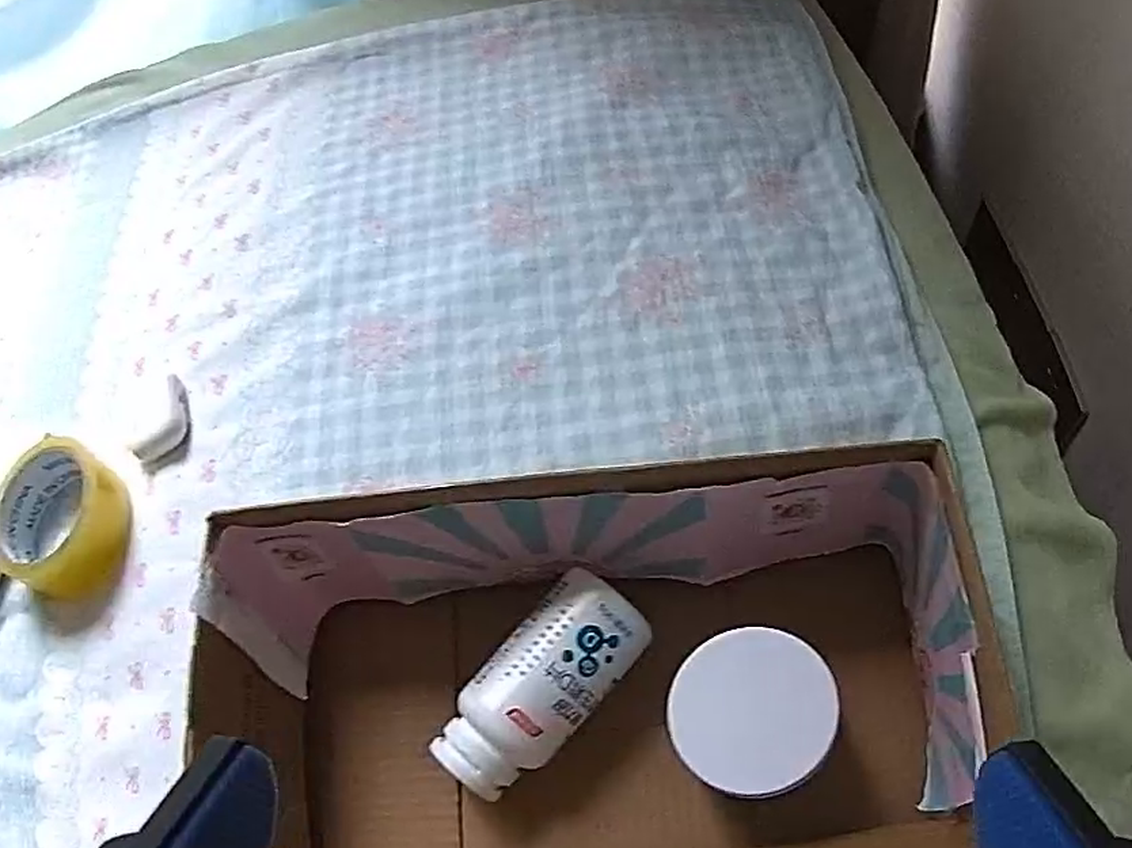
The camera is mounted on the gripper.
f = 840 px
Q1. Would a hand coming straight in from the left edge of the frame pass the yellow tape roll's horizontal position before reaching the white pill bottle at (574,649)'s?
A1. yes

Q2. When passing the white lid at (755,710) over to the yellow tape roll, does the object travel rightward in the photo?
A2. no

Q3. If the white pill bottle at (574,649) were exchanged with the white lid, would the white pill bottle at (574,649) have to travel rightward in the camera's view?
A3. yes

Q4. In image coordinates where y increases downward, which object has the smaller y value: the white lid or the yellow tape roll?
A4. the yellow tape roll

